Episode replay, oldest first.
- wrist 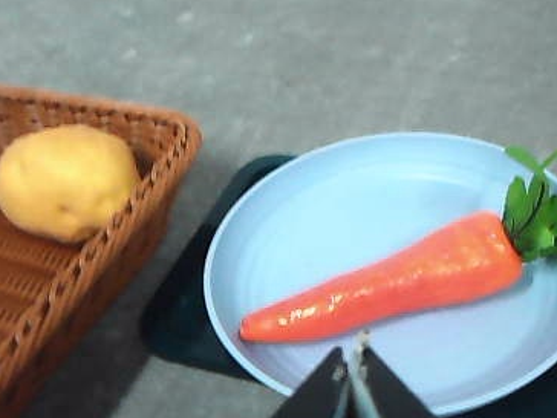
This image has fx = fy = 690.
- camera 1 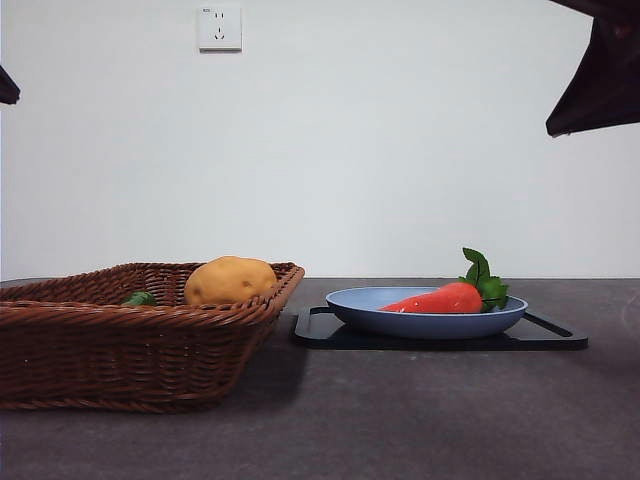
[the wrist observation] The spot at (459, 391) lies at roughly 12 inches from the camera.
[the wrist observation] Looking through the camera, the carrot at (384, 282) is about 13 inches away.
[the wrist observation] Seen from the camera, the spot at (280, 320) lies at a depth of 13 inches.
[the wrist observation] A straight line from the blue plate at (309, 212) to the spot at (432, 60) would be 8 inches long.
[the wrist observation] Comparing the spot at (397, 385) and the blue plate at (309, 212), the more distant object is the blue plate at (309, 212).
